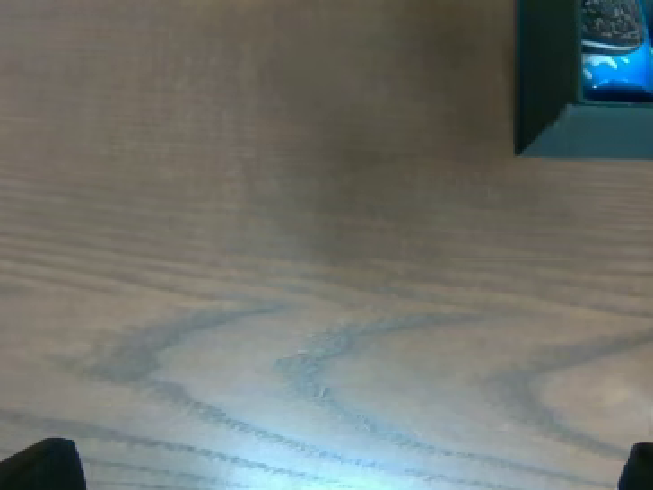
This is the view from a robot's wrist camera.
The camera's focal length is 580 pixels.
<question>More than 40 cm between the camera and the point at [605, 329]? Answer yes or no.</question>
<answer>No</answer>
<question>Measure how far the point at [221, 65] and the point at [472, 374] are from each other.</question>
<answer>21.5 cm</answer>
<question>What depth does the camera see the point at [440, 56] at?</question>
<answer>32.1 cm</answer>
